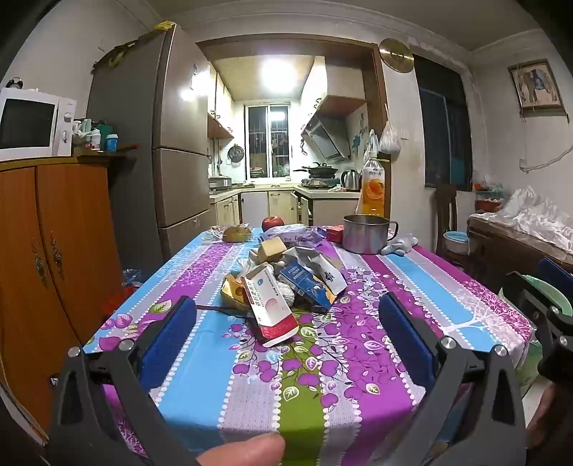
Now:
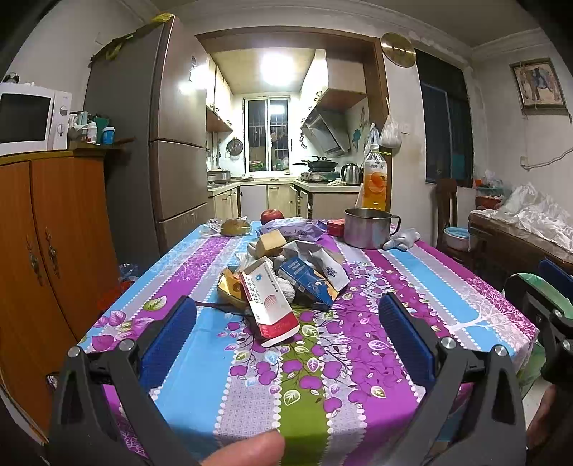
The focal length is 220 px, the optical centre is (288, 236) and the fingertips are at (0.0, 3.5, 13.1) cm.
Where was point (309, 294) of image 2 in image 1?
[308, 298]
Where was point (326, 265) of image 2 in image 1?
[324, 270]
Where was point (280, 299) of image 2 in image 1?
[281, 302]
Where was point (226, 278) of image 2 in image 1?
[229, 283]
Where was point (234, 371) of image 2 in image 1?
[237, 369]
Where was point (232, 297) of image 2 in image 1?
[235, 300]
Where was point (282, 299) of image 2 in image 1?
[282, 302]
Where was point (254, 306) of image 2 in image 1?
[255, 309]
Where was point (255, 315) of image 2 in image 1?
[257, 317]
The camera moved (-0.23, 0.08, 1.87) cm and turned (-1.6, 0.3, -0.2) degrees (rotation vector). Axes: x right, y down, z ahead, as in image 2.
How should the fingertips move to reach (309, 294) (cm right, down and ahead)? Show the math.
Match in image 1: (308, 298)
Lens distortion: small
Without the rotation = (308, 298) rotated by (1.6, -0.3, 0.2) degrees = (306, 291)
Shift in x = 306 - 309 = -3 px, too small to triangulate
Depth by eye: about 32.3 cm
Right of the camera: about 3.1 cm
Down from the camera: about 8.8 cm
Offset = (right, down, depth) - fingertips = (3.1, 8.8, 32.3) - (0.0, 3.5, 13.1) = (3.1, 5.3, 19.2) cm
Would closing now pinch that exact spot? no
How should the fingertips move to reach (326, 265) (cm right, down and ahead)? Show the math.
Match in image 1: (324, 270)
Lens distortion: small
Without the rotation = (324, 270) rotated by (1.6, -0.3, 0.2) degrees = (323, 264)
Shift in x = 323 - 326 = -3 px, too small to triangulate
Depth by eye: about 36.6 cm
Right of the camera = (x - centre x) * depth / focal length = (326 - 288) * 36.6 / 220 = 6.3 cm
Down from the camera = (y - centre y) * depth / focal length = (265 - 236) * 36.6 / 220 = 4.8 cm
Offset = (right, down, depth) - fingertips = (6.3, 4.8, 36.6) - (0.0, 3.5, 13.1) = (6.3, 1.3, 23.5) cm
Would closing now pinch that exact spot? no
